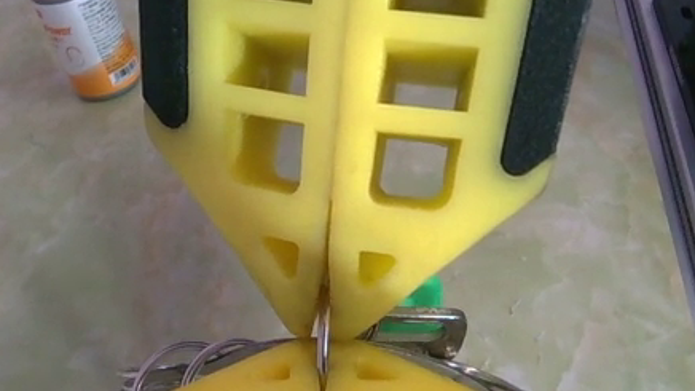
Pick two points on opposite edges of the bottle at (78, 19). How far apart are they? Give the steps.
Physical size ≈ 4.9 cm
Edges: (49, 33), (114, 4)
Size in pixels = √((114 − 49)² + (33 − 4)²) = 71 px
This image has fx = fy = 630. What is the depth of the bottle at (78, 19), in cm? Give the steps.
Distance from the camera = focal length × physical size / size in pixels = 630 × 4.9 / 71 = 43.5 cm
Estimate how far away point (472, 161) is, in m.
0.074
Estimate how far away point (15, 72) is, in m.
0.524
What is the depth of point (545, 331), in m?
0.278
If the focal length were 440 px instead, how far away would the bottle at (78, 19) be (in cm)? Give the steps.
Distance from the camera = focal length × physical size / size in pixels = 440 × 4.9 / 71 = 30.4 cm
